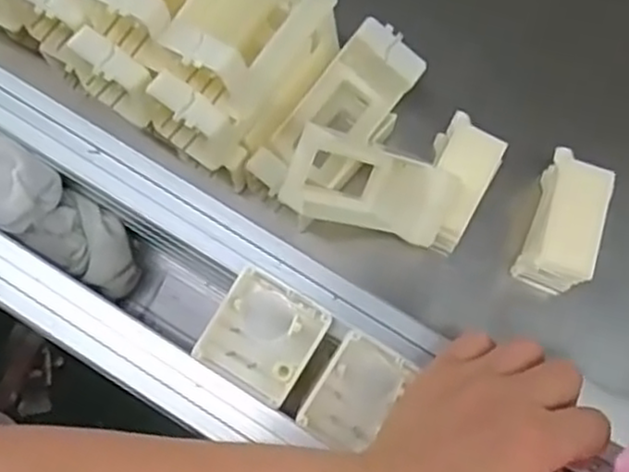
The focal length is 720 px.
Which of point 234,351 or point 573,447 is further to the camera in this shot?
point 234,351

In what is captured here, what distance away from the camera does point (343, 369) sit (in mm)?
345

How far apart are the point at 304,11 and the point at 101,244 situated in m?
0.184

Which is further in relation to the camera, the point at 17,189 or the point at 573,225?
the point at 573,225

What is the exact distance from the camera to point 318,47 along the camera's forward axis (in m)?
0.467

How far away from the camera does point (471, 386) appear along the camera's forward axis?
0.311 metres

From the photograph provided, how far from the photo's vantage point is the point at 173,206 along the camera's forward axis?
1.226 ft

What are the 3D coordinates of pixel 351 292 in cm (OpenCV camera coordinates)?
(2.0, 3.0, 37.7)

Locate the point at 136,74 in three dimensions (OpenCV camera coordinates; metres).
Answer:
(-0.102, -0.093, 0.417)

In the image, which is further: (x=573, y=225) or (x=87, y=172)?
(x=573, y=225)

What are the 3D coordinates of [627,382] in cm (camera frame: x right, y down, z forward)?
(27.7, 13.0, 63.7)

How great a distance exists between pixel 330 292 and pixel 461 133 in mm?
174

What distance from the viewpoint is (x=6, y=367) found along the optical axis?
1143mm

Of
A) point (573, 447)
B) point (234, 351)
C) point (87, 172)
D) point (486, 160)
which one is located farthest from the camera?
point (486, 160)

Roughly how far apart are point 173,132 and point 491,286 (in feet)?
0.804

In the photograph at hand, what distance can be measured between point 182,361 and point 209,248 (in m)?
0.059

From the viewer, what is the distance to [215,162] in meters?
0.455

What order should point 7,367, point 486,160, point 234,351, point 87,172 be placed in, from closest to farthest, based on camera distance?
point 234,351, point 87,172, point 486,160, point 7,367

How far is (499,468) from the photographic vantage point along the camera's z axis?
0.287 metres

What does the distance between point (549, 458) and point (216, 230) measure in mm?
190

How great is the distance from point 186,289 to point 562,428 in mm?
268

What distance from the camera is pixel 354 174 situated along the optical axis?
50.5cm

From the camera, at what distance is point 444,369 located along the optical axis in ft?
1.057
